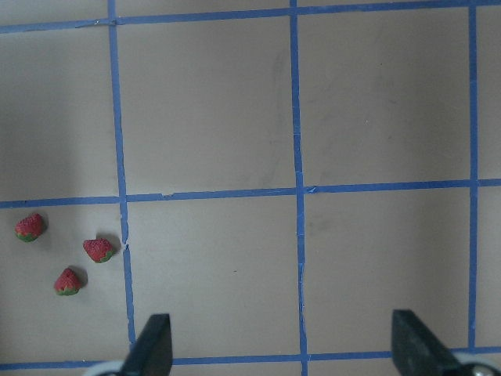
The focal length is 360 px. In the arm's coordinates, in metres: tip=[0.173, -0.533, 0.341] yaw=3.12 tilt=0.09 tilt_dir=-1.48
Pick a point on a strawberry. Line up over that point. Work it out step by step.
Strawberry: pixel (30, 227)
Where the gripper would land: (266, 227)
Offset right in the picture ≈ -0.317 m
Offset up in the picture ≈ 0.008 m
Picture right, in the arm's axes = (cos(yaw), sin(yaw)) = (cos(3.12), sin(3.12)) = (-1.000, 0.022)
Picture up, in the arm's axes = (-sin(yaw), cos(yaw)) = (-0.022, -1.000)
Move = offset right × picture right + offset up × picture up = -0.317 × (-1.000, 0.022) + 0.008 × (-0.022, -1.000) = (0.317, -0.015) m
Goal = tip + move = (0.173, -0.533) + (0.317, -0.015) = (0.490, -0.548) m
Length of the move = √(0.317² + (-0.015)²) = 0.317 m
Lined up to begin with (within 0.02 m)? 0.317 ≥ 0.02, so no
